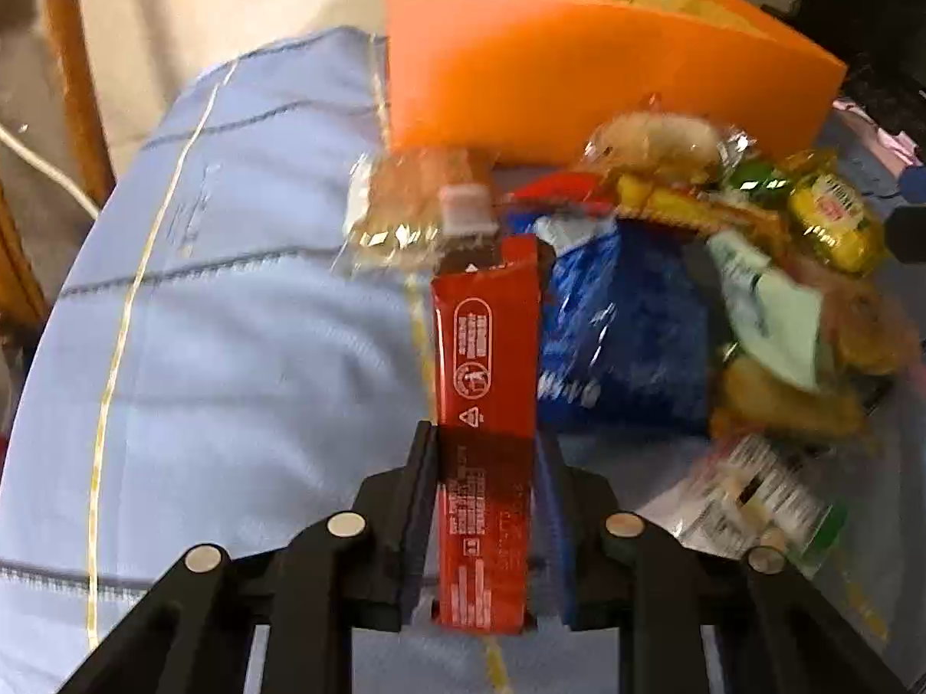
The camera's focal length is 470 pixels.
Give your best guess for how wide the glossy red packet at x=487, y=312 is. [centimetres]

Something like 2.3 centimetres.

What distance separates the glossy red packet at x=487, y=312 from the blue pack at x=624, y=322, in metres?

My estimate is 0.074 metres.

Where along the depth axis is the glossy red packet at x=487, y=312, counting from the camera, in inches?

The depth is 4.2 inches.

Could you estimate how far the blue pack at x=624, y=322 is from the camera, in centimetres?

The camera is 16.3 centimetres from the blue pack at x=624, y=322.

